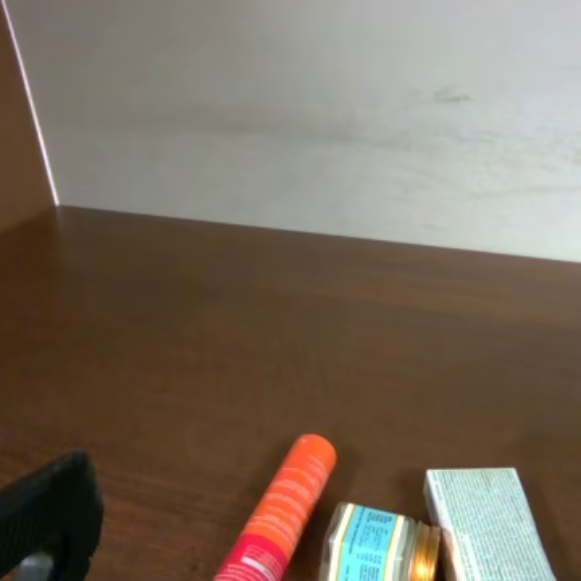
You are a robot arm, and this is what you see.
> Which horizontal direction in the camera image points from the jar toward the orange tube: left or right?
Left
> Does moving the orange tube a short way to the right in the image take it farther from the jar?
No
